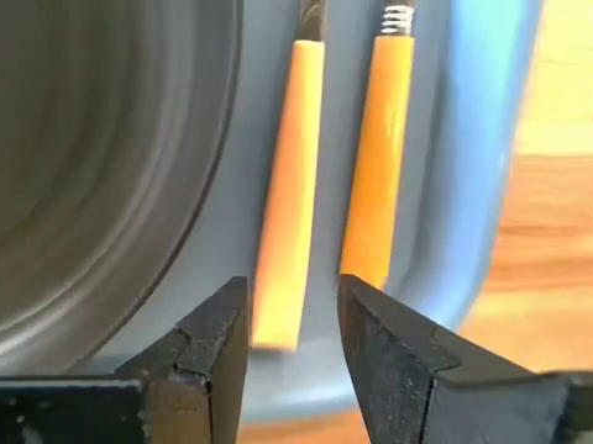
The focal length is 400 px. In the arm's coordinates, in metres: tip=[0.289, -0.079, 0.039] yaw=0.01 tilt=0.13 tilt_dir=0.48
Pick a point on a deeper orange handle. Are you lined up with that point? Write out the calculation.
Deeper orange handle: pixel (283, 254)
Going straight down, the gripper lands at: (278, 246)
Error right in the picture: about 0.002 m
Error up in the picture: about -0.003 m
Picture right, in the arm's axes = (cos(yaw), sin(yaw)) = (cos(0.01), sin(0.01)) = (1.000, 0.010)
Picture up, in the arm's axes = (-sin(yaw), cos(yaw)) = (-0.010, 1.000)
Move = error right * picture right + error up * picture up = 0.002 * (1.000, 0.010) + (-0.003) * (-0.010, 1.000) = (0.002, -0.003) m
New position = tip + move = (0.289, -0.079) + (0.002, -0.003) = (0.291, -0.082) m
Length of the move = sqrt(0.002^2 + (-0.003)^2) = 0.004 m
Lined up (within 0.02 m)? 0.004 < 0.02, so yes
